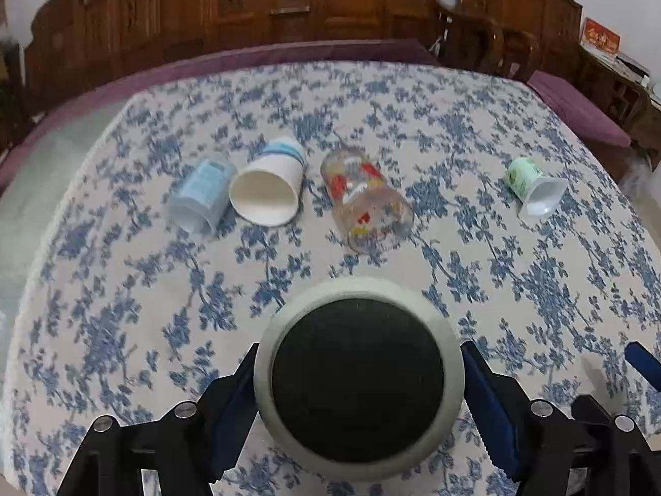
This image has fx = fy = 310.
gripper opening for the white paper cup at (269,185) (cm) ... 9.0
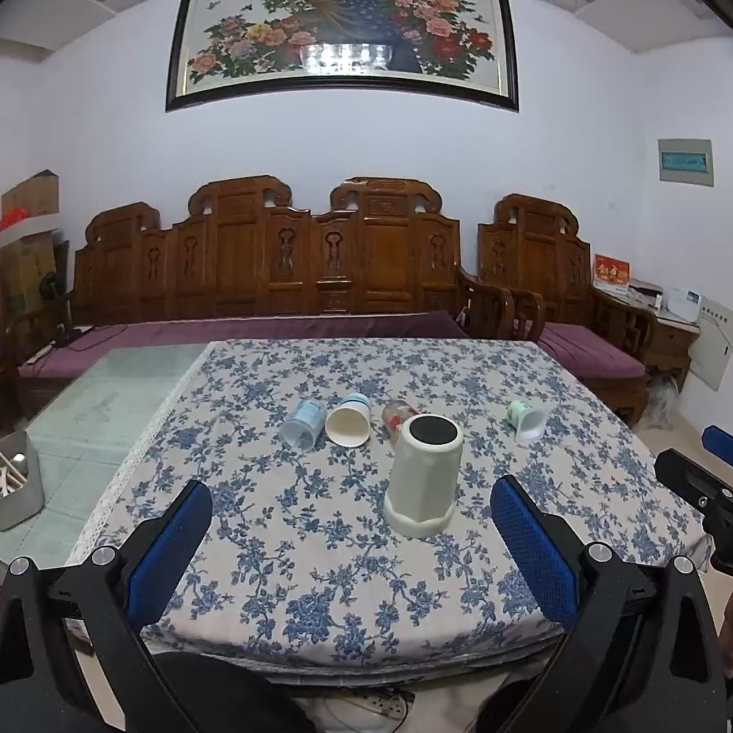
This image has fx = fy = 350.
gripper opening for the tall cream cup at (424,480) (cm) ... 7.4
